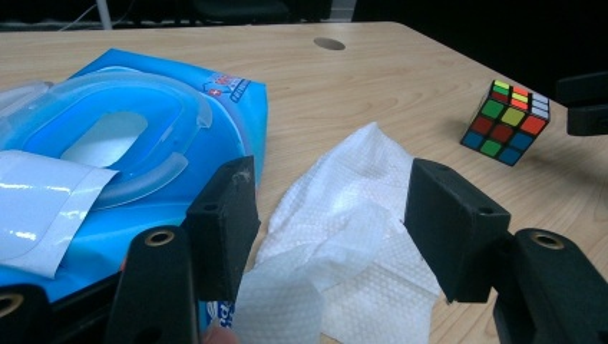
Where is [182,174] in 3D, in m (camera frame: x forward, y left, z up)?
(0.131, 0.051, -0.001)

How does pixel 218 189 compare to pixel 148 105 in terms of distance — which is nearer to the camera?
pixel 218 189

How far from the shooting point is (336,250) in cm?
18.7

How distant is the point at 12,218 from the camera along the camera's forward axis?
3.71 inches

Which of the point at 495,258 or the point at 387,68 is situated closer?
the point at 495,258

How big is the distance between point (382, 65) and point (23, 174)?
43.5cm

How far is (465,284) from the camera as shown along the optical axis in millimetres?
75

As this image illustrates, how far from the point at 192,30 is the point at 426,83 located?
33.1 cm

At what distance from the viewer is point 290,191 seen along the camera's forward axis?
223 millimetres

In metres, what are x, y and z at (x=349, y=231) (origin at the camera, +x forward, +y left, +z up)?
(0.201, -0.029, -0.038)

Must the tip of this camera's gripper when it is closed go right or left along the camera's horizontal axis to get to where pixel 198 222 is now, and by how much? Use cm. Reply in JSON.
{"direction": "left", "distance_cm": 3.3}

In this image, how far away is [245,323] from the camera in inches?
6.16

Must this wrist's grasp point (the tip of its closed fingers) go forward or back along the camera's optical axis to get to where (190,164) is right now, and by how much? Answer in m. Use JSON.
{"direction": "forward", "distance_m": 0.023}

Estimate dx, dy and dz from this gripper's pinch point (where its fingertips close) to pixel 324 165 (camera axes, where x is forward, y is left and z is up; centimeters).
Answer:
(11.8, -0.6, 1.3)

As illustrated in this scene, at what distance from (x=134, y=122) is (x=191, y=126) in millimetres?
26

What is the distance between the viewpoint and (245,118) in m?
0.184

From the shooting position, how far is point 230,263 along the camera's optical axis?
0.242 feet

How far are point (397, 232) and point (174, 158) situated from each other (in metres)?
0.152

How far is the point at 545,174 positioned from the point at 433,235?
0.306 metres

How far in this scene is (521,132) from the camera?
0.947ft

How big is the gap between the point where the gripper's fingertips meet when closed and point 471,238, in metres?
0.052

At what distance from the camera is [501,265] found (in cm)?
6.9

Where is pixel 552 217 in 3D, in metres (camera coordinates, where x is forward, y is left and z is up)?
(0.262, -0.211, -0.038)

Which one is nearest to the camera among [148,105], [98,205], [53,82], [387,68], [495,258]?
[495,258]

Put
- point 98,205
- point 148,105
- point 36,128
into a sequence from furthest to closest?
1. point 148,105
2. point 36,128
3. point 98,205

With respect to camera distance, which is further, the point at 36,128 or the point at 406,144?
the point at 406,144

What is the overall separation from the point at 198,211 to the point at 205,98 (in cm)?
12.2
